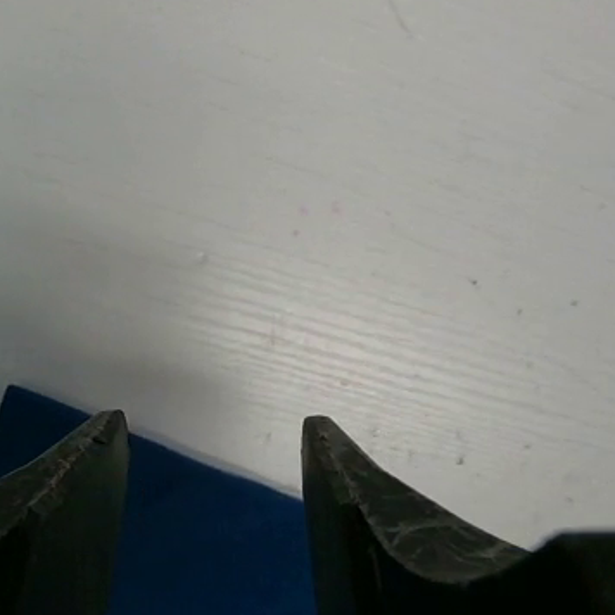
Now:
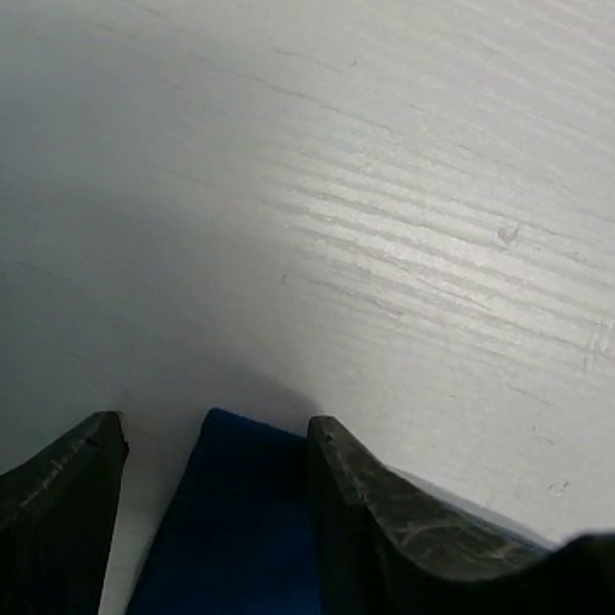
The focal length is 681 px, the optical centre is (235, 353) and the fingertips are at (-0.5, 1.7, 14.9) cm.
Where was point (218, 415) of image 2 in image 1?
[14, 391]
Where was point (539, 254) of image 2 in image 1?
[223, 273]
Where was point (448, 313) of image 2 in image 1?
[164, 315]
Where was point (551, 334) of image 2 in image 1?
[240, 326]
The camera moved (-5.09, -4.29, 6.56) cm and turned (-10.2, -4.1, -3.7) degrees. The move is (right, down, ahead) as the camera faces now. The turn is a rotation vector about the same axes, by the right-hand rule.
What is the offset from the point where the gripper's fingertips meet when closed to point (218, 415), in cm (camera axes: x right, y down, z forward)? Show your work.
Match in image 1: (14, 391)
Lens distortion: small
With the camera's turn undone = (14, 391) rotated by (10.2, 4.1, 3.7) degrees = (67, 257)
Disparity in y = 257 - 415 = -158 px
Pixels from centre = 257 - 353 = -96 px
Depth = (focal length * move down - pixels from centre * move ahead) / disparity = (681 * (-4.29) - (-96) * 6.56) / (-158) = (-2921.49 - (-629.76)) / (-158) = -2291.73 / (-158) = 14.5 cm
Right of the camera = (x - centre x) * depth / focal length = (218 - 235) * 14.5 / 681 = -0.4 cm
Down from the camera = (y - centre y) * depth / focal length = (415 - 353) * 14.5 / 681 = 1.3 cm
From the fingertips = (right, down, depth) - fingertips = (-0.4, 1.3, 14.5) - (-0.5, 1.7, 14.9) = (0.1, -0.4, -0.4) cm
Would closing now pinch that exact spot? yes
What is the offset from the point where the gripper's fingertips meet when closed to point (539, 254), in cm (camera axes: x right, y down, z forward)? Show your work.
Match in image 1: (223, 273)
Lens distortion: small
With the camera's turn undone = (223, 273) rotated by (10.2, 4.1, 3.7) degrees = (282, 147)
Disparity in x = 282 - 539 = -257 px
Pixels from centre = 282 - 235 = 47 px
Depth = (focal length * move right - pixels from centre * move ahead) / disparity = (681 * (-5.09) - 47 * 6.56) / (-257) = (-3466.29 - 308.32) / (-257) = -3774.61 / (-257) = 14.7 cm
Right of the camera = (x - centre x) * depth / focal length = (539 - 235) * 14.7 / 681 = 6.6 cm
Down from the camera = (y - centre y) * depth / focal length = (254 - 353) * 14.7 / 681 = -2.1 cm
From the fingertips = (right, down, depth) - fingertips = (6.6, -2.1, 14.7) - (-0.5, 1.7, 14.9) = (7.1, -3.8, -0.2) cm
Would closing now pinch that exact spot? no
